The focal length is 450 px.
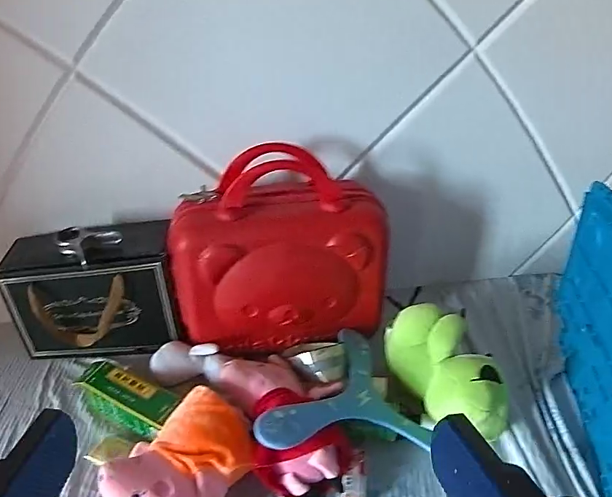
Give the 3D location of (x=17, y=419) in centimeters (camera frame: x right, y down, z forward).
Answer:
(-42.0, 24.7, 52.3)

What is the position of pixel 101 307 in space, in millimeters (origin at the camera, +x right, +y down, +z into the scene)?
(-277, 78, 559)

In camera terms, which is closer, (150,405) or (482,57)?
(150,405)

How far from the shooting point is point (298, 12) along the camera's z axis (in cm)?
53.3

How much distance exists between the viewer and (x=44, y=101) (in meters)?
0.516

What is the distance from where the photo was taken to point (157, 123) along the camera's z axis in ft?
1.872

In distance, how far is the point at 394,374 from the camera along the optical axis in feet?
1.795

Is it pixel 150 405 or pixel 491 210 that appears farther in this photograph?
pixel 491 210

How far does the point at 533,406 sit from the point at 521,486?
0.588m

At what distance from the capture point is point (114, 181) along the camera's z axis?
0.597 meters

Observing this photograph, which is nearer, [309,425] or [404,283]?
[309,425]

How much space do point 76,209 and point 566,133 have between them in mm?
829

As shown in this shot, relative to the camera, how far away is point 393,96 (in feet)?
2.013

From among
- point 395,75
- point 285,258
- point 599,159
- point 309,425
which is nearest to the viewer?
point 309,425

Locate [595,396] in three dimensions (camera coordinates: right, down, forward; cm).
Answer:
(38.3, 17.7, 47.0)

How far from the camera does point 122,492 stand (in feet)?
1.147

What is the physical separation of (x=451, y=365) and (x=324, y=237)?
0.211 m

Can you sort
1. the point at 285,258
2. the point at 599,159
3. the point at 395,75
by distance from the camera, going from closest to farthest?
the point at 285,258, the point at 395,75, the point at 599,159

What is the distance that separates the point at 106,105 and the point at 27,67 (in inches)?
5.15

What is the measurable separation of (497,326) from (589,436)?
0.849ft

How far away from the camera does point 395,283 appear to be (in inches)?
30.66

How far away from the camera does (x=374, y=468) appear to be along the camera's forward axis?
49.3 centimetres

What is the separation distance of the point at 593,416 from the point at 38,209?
2.765 ft
